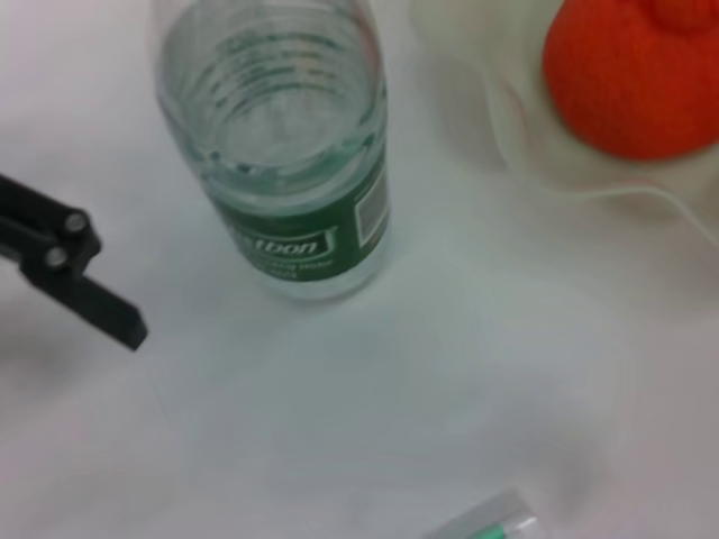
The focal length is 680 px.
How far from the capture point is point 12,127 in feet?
0.98

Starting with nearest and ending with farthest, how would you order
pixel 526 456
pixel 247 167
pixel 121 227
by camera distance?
pixel 247 167, pixel 526 456, pixel 121 227

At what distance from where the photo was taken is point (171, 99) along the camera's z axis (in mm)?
164

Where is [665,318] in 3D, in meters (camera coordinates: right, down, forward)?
(0.111, 0.017, 0.255)

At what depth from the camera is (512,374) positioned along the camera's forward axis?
24.9cm

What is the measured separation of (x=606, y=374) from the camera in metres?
0.25

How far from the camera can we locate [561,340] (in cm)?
25.3

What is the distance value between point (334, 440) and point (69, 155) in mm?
167

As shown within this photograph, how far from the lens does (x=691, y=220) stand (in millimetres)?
269

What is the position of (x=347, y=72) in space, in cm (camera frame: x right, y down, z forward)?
(-0.5, -4.9, 16.7)

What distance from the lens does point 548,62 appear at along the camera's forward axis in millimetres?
272

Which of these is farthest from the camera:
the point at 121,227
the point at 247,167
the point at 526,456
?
the point at 121,227

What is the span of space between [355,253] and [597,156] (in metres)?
0.12

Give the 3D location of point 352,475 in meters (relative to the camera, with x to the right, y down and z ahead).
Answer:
(-0.005, 0.071, 0.238)

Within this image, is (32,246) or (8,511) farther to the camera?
(8,511)

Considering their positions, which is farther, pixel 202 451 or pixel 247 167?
pixel 202 451

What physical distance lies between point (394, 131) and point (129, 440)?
16.1 cm

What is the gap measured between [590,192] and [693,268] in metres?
0.05

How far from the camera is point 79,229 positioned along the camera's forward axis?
0.567ft

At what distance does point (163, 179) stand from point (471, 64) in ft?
0.47

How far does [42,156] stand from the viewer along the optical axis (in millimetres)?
294

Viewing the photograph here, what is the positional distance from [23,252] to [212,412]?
0.10m

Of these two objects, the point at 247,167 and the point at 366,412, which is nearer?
the point at 247,167
